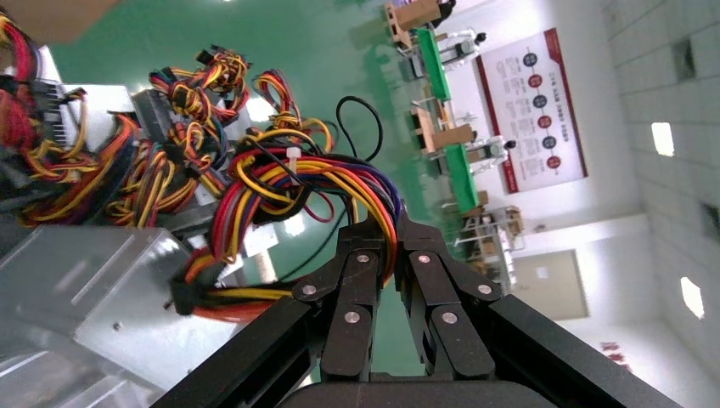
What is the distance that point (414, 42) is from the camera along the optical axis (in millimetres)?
5307

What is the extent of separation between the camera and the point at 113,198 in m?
0.371

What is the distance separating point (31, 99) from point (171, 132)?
5.62 inches

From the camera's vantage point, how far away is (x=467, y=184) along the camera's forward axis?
524.7 centimetres

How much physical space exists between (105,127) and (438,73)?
5166 mm

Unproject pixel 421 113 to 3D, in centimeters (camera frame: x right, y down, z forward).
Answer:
(82.2, -131.5, 515.3)

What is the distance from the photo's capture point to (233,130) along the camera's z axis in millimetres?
495

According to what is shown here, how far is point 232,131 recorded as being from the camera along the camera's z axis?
490 millimetres

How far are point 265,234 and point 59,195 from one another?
26.1 cm

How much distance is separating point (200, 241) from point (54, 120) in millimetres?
212

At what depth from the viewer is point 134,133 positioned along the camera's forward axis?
14.89 inches

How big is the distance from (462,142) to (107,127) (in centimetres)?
516.5

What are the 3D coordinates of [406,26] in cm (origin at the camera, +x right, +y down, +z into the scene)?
(59.0, -244.1, 497.1)

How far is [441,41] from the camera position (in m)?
5.303

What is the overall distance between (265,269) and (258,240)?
17.0 centimetres

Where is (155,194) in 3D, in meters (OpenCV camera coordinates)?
(-0.193, -0.013, 0.345)

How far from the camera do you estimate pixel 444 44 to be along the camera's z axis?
17.430ft

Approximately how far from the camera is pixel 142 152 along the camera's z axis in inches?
14.79
